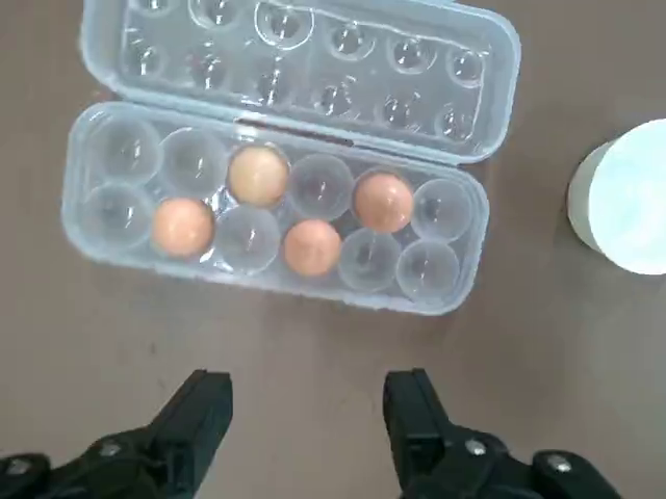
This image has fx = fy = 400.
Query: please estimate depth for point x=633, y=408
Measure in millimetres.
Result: 383 mm
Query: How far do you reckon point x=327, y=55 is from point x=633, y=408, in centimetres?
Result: 42.4 cm
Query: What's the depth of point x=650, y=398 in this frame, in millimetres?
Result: 383 mm
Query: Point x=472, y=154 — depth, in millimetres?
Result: 295 mm
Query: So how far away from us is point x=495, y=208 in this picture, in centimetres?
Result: 33.5 cm
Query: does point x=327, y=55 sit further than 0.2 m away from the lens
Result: yes
